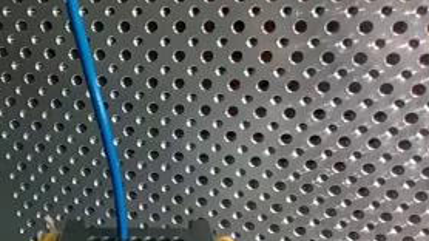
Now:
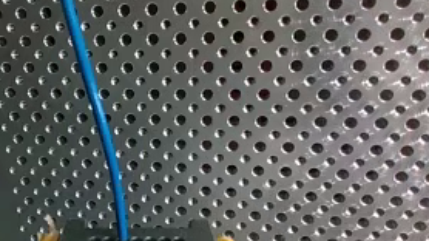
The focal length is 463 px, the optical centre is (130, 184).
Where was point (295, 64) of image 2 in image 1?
[295, 55]
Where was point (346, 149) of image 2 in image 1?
[344, 141]
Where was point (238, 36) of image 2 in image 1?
[238, 25]
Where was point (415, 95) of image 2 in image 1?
[415, 89]
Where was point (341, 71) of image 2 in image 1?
[342, 64]
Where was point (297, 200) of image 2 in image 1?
[293, 190]
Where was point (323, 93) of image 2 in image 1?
[322, 85]
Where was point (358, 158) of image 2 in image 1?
[356, 151]
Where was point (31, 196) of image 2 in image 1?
[28, 182]
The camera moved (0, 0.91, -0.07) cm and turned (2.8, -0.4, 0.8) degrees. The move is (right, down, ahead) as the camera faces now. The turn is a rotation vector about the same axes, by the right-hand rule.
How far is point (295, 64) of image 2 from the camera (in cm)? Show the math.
Match in image 1: (295, 55)
Lens distortion: small
Corrected for the turn = (295, 55) rotated by (-2.8, 0.4, -0.8) degrees = (295, 77)
Shift in y = 77 - 64 = 13 px
Pixels from centre = 77 - 184 = -107 px
Depth = (focal length · move down - pixels from centre · move ahead) / shift = (463 · 0.91 - (-107) · (-0.07)) / 13 = (421.33 - 7.49) / 13 = 413.84 / 13 = 31.8 cm
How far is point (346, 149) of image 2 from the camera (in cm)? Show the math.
Match in image 1: (344, 141)
Lens distortion: small
Corrected for the turn = (344, 141) rotated by (-2.8, 0.4, -0.8) degrees = (347, 161)
Shift in y = 161 - 149 = 12 px
Pixels from centre = 161 - 184 = -23 px
Depth = (focal length · move down - pixels from centre · move ahead) / shift = (463 · 0.91 - (-23) · (-0.07)) / 12 = (421.33 - 1.61) / 12 = 419.72 / 12 = 35.0 cm
